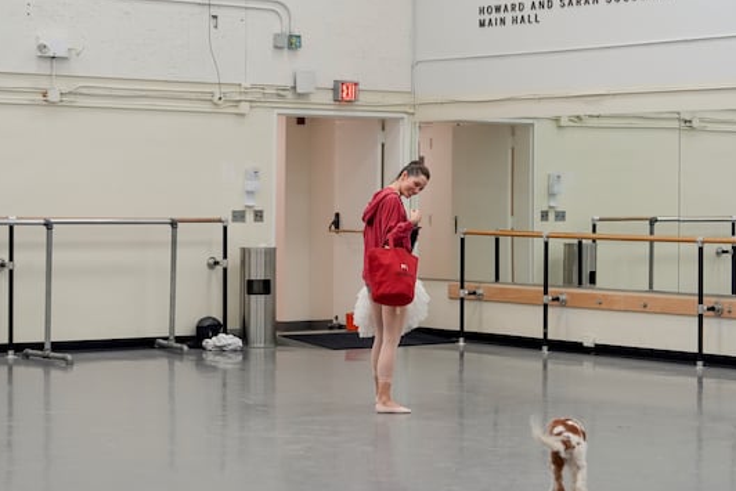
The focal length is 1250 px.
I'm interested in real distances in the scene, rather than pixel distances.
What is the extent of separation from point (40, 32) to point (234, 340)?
10.6 feet

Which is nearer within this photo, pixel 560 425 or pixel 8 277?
pixel 560 425

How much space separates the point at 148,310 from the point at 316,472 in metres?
5.79

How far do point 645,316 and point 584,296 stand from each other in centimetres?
64

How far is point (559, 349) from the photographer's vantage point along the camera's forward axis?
1149 centimetres

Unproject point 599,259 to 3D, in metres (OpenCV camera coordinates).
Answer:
(2.11, 0.13, 11.36)

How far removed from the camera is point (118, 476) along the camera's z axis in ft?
19.9

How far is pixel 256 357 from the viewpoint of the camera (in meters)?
11.0

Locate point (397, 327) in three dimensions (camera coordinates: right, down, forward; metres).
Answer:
(0.19, 0.51, 7.78)

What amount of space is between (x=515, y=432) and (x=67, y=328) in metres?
5.32

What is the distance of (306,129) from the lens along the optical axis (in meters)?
13.8

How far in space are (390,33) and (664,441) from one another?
677 centimetres

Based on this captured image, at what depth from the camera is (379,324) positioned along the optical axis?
7893 millimetres

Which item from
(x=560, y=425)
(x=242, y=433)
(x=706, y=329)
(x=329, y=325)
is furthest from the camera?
(x=329, y=325)

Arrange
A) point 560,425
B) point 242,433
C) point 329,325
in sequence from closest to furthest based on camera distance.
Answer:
point 560,425 < point 242,433 < point 329,325

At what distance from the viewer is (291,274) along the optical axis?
44.8 feet

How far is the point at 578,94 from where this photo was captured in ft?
37.5

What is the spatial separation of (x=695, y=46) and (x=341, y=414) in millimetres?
4775

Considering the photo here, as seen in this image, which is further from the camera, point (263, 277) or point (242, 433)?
point (263, 277)

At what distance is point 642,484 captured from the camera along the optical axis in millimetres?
5969

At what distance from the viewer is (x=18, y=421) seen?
7609mm

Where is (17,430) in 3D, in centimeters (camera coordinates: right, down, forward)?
(-204, 108, 728)

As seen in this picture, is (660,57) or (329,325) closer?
(660,57)
